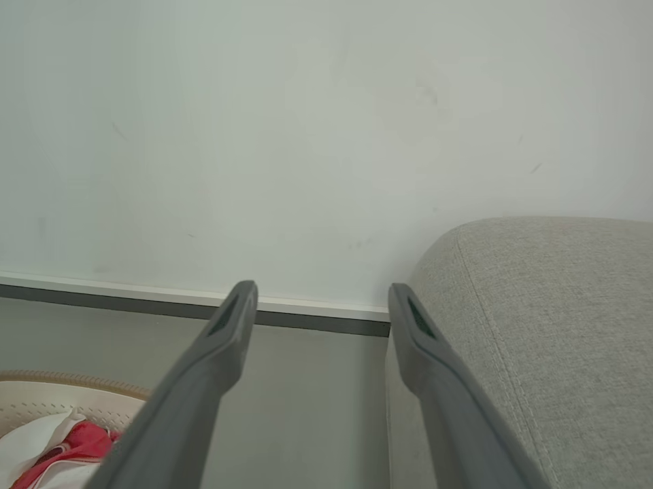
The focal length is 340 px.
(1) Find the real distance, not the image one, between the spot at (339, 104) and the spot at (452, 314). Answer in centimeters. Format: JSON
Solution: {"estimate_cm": 29.9}
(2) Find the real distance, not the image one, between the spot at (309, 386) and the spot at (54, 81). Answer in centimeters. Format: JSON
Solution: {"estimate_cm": 57.7}
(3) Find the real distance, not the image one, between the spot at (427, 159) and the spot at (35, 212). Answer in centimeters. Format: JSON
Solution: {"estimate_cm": 65.0}
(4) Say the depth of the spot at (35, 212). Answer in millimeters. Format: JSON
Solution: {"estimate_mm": 561}
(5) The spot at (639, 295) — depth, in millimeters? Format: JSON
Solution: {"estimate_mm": 213}
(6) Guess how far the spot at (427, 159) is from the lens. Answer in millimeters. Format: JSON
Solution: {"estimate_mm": 454}
